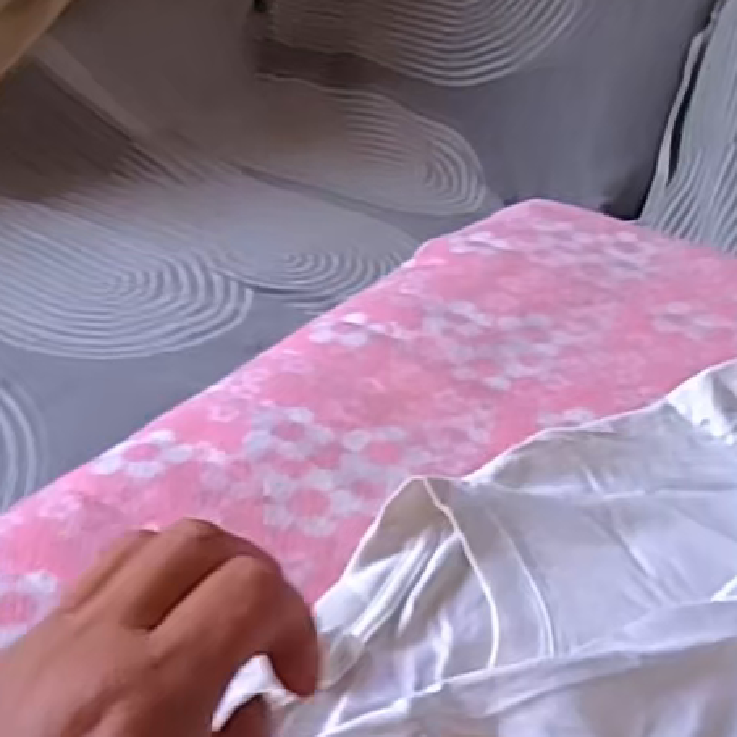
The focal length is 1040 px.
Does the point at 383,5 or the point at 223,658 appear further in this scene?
the point at 383,5

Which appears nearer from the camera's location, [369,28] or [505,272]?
[505,272]

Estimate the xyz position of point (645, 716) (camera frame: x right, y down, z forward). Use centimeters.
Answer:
(9.6, 12.1, 36.0)

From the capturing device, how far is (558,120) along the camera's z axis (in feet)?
5.221

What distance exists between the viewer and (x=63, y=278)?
1123 millimetres

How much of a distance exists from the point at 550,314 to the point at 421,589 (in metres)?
0.265

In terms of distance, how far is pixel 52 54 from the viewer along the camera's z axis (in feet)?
5.213

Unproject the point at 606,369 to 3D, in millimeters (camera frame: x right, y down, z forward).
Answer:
(136, 0, 589)

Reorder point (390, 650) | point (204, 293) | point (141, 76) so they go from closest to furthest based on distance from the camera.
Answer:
1. point (390, 650)
2. point (204, 293)
3. point (141, 76)

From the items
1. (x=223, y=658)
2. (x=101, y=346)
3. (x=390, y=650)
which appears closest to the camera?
(x=223, y=658)

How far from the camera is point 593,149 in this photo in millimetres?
1561

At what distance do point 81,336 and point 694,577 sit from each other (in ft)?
2.406

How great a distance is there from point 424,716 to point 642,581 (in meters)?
0.132

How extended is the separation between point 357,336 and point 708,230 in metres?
0.996

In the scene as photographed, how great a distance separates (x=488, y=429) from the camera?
52.6 cm

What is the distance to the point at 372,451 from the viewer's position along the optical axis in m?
0.500

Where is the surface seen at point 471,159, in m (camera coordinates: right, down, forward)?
(0.161, -0.328, 1.621)

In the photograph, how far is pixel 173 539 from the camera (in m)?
0.269

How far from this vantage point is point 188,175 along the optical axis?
4.625ft

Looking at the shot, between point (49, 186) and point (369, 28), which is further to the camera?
point (369, 28)

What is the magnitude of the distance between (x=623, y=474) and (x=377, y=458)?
11.7 cm

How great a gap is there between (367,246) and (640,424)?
0.770 meters

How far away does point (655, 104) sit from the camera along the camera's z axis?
5.102ft
